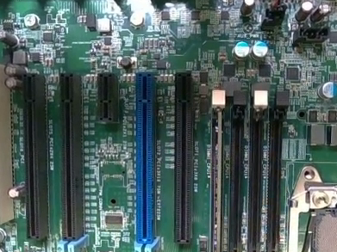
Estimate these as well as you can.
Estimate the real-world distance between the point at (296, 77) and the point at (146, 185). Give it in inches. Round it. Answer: 4
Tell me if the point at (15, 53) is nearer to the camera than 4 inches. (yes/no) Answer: no
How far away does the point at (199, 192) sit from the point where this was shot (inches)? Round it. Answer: 7
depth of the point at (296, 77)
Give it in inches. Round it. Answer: 7
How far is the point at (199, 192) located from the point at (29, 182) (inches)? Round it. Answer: 4
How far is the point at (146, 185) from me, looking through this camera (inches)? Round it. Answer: 7
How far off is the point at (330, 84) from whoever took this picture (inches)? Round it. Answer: 7
